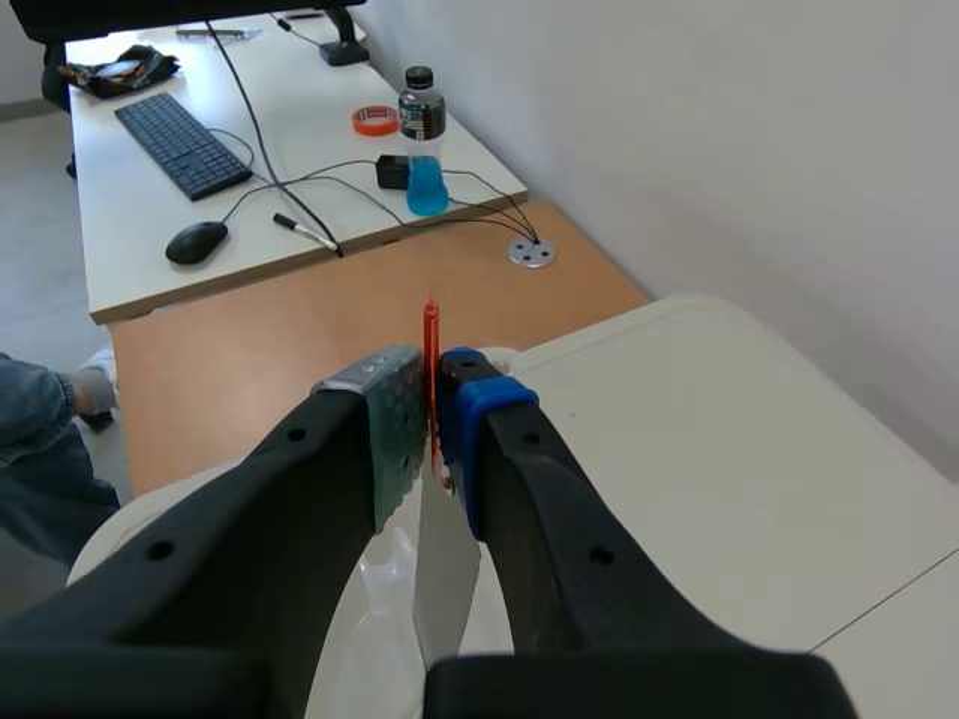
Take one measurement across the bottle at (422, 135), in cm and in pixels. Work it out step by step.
True size ≈ 22.5 cm
Edge pixels: (419, 66), (426, 214)
Size in pixels = √((426 − 419)² + (214 − 66)²) = 148 px
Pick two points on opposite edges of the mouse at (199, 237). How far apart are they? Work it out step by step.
True size ≈ 8.8 cm
Edge pixels: (175, 262), (215, 222)
Size in pixels = √((215 − 175)² + (262 − 222)²) = 57 px
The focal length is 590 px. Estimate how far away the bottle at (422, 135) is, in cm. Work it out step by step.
Distance from the camera = focal length × true size / size in pixels = 590 × 22.5 / 148 = 89.7 cm
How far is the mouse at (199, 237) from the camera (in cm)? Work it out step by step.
Distance from the camera = focal length × true size / size in pixels = 590 × 8.8 / 57 = 91.1 cm
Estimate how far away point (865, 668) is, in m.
0.328
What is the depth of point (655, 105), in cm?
71.7
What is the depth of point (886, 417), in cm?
59.2
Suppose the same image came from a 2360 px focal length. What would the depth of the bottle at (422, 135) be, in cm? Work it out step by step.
Distance from the camera = focal length × true size / size in pixels = 2360 × 22.5 / 148 = 358.8 cm
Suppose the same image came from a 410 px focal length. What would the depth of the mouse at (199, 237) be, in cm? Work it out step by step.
Distance from the camera = focal length × true size / size in pixels = 410 × 8.8 / 57 = 63.3 cm
